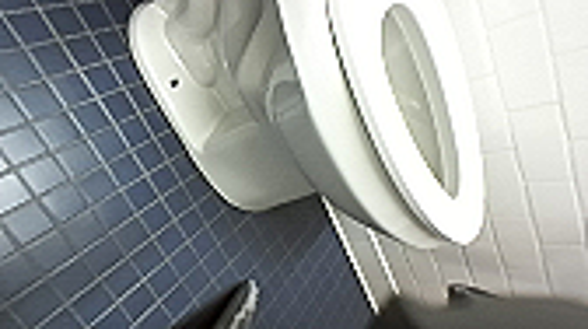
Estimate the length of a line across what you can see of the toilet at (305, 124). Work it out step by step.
Real span ≈ 54.9 cm
Endpoints: (173, 124), (474, 124)
Span in pixels = 474 - 173 = 301 px
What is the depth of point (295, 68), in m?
0.331
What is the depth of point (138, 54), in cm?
58.7
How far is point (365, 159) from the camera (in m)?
0.351
